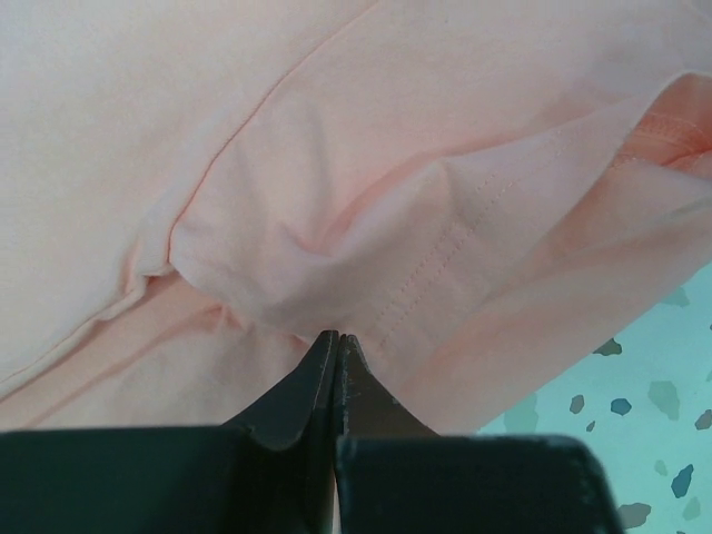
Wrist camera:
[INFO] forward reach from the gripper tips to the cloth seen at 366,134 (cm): 6
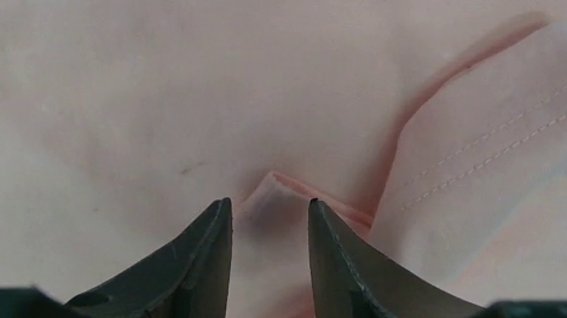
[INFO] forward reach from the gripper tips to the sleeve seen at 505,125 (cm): 3
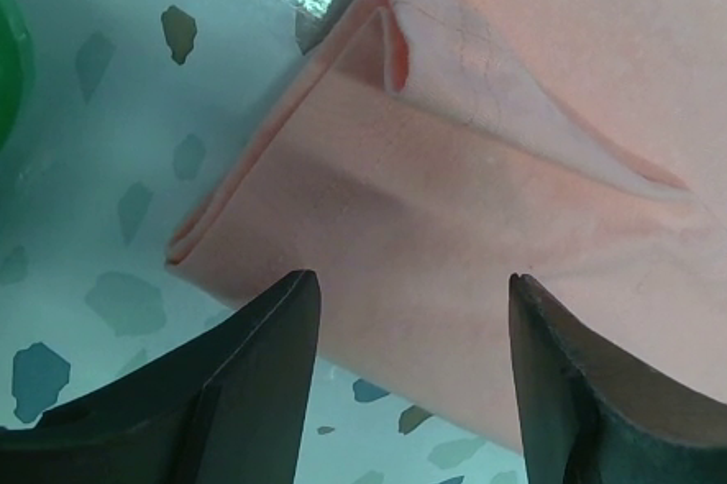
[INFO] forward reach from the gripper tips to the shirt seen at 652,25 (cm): 8
